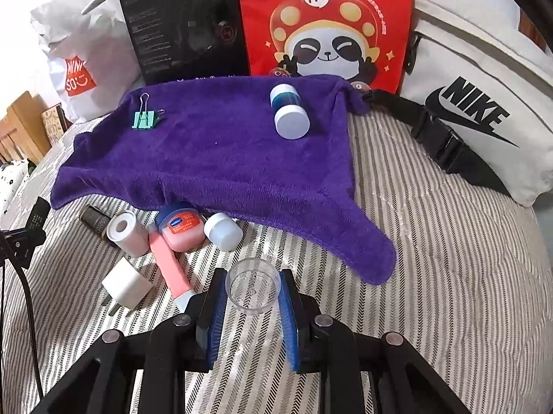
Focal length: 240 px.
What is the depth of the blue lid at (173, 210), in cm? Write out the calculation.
Actual size ≈ 3.2 cm
Edge pixels: (154, 221), (189, 202)
Size in pixels = √((189 − 154)² + (221 − 202)²) = 40 px
Depth = focal length × actual size ÷ size in pixels = 240 × 3.2 ÷ 40 = 19.2 cm
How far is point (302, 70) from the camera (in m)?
0.279
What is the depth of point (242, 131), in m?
0.260
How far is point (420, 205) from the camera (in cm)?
18.0
